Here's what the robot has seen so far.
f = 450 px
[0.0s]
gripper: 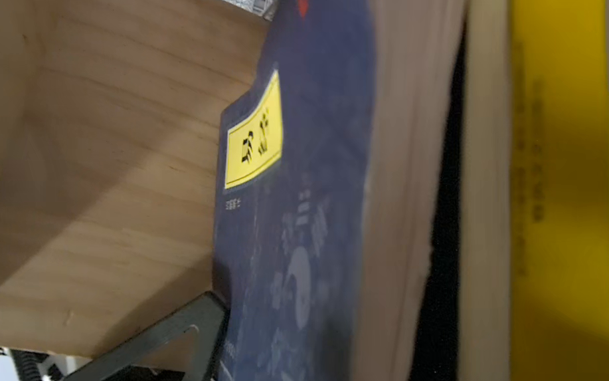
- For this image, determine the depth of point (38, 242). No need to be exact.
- 23 centimeters
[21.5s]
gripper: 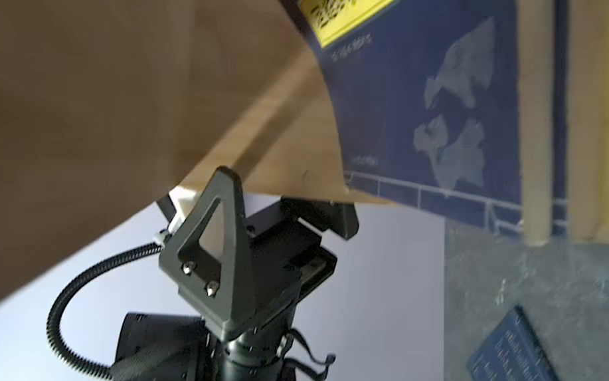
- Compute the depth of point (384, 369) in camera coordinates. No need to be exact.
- 78 centimeters
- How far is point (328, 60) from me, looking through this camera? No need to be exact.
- 28 centimeters
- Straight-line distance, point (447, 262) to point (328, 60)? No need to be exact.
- 57 centimeters
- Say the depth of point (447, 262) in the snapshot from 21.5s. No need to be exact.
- 76 centimeters
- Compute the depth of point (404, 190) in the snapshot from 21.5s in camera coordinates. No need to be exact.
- 20 centimeters
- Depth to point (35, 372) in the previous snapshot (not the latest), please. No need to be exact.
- 25 centimeters
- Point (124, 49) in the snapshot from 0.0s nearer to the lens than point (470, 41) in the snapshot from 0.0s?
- no
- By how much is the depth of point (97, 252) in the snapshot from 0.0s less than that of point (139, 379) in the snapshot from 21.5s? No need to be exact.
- 10 centimeters
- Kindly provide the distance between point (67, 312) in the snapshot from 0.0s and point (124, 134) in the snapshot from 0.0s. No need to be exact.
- 9 centimeters
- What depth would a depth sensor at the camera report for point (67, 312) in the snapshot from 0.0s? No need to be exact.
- 23 centimeters
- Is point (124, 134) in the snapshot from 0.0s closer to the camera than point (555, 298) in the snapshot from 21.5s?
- yes
